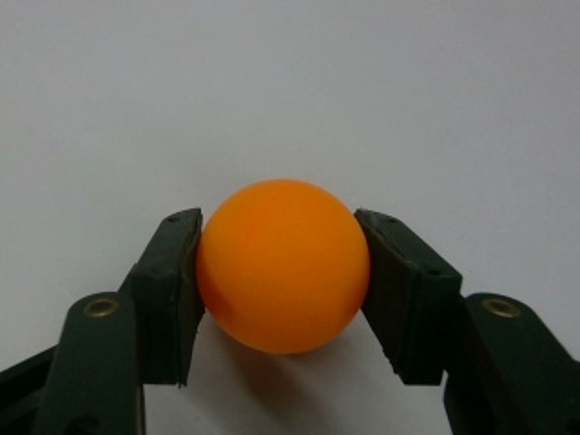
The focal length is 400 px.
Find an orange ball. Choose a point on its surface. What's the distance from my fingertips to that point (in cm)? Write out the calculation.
Where the fingertips would meet: at (277, 239), depth ~ 11.2 cm
Orange ball: at (281, 256), depth ~ 7.1 cm
Forward = object depth - fingertip depth = 7.1 - 11.2 = -4.1 cm
Right of the fingertips ~ -0.2 cm
Down from the fingertips ~ 0.1 cm
Distance = sqrt(forward**2 + right**2 + down**2) = sqrt((-4.1)**2 + (-0.2)**2 + 0.1**2) = 4.1 cm
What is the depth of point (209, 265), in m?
0.078
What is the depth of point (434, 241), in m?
0.133
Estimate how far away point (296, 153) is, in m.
0.146
